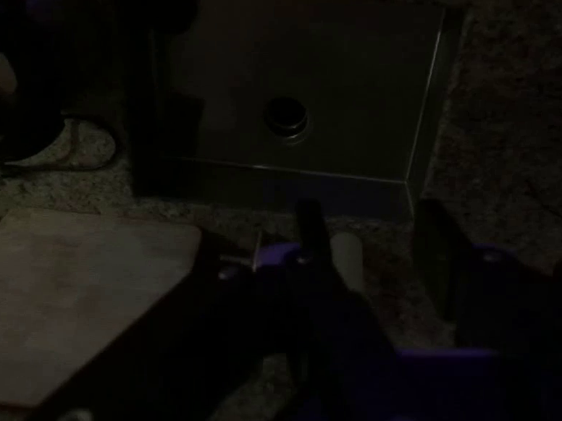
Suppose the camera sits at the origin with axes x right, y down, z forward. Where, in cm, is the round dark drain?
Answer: [1.5, -14.6, 103.6]
